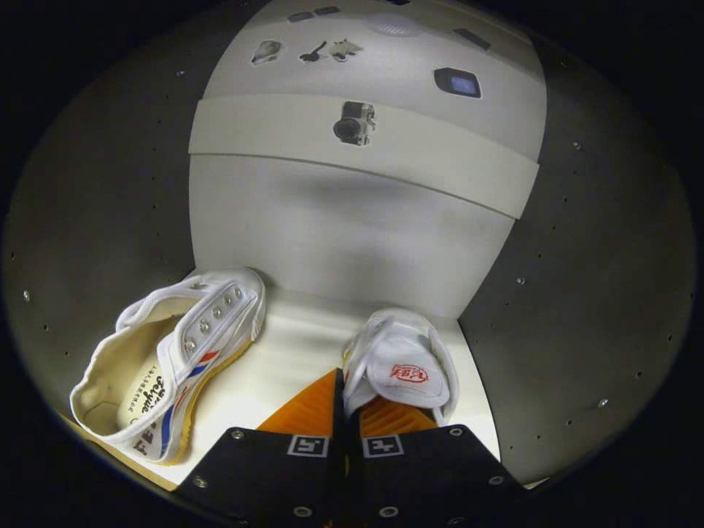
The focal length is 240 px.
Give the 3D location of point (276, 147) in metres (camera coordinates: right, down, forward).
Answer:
(-0.067, -0.121, 0.185)

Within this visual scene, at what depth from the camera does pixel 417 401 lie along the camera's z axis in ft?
0.317

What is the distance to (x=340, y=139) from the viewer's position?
181mm

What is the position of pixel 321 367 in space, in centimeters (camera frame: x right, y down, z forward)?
(-2.6, 10.2, 19.0)

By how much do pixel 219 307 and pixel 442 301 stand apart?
0.229 meters

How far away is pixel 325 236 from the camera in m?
0.228

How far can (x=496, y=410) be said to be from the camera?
0.141 metres

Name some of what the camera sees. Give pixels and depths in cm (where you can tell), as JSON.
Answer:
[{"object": "back panel", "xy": [346, 242], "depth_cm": 23.1}, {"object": "shelf lip", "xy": [441, 165], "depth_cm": 18.6}, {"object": "shoe cabinet", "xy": [111, 220]}]

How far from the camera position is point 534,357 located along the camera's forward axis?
0.130 meters

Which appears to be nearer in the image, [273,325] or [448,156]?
[448,156]

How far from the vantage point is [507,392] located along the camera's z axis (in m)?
0.140

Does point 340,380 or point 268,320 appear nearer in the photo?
point 340,380

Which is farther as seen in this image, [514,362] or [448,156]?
[448,156]

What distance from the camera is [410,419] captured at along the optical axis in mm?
82

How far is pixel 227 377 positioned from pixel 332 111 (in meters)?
0.269

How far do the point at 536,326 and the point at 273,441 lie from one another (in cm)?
19.4

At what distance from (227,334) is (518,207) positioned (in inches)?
11.34

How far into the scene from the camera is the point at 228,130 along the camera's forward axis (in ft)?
0.569
